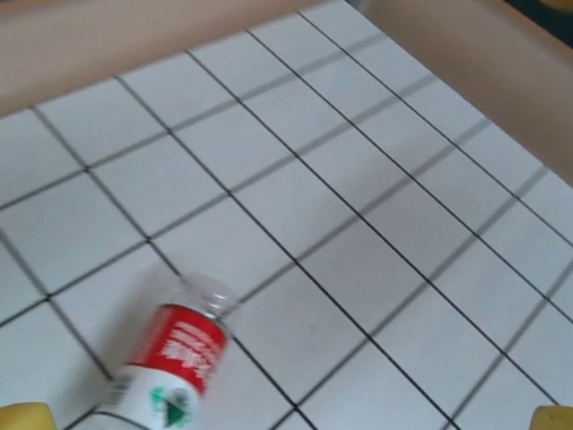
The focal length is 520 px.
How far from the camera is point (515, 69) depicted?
28.91 inches

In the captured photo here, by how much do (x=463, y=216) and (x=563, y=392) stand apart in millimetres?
211

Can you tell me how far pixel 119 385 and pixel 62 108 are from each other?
0.325 metres

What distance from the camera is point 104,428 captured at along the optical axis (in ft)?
1.099

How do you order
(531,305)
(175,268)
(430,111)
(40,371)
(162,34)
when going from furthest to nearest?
(430,111) → (162,34) → (531,305) → (175,268) → (40,371)

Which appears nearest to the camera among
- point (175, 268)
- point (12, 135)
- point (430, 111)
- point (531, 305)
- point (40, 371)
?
point (40, 371)

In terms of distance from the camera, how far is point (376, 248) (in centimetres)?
54.2

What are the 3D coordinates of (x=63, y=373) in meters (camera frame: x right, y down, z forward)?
(-0.171, 0.122, 0.393)

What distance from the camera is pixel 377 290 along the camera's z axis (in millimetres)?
512

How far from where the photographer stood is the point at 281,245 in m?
0.515

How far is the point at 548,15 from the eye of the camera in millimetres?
679

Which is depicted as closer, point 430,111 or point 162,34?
point 162,34

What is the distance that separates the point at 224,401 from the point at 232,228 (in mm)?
169

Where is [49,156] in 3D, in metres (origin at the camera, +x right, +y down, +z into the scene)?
(-0.231, -0.057, 0.508)

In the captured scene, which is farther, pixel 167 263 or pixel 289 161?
pixel 289 161

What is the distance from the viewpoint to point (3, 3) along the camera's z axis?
1.495ft

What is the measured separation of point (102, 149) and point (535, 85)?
57.6 centimetres

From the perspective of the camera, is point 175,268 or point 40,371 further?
point 175,268

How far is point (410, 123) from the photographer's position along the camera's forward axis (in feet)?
2.228

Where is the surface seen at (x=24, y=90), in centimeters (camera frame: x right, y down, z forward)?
(-26.5, -12.6, 52.9)

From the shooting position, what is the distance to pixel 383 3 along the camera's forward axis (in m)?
0.829

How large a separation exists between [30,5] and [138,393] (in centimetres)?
36.2

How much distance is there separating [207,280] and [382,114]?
341mm
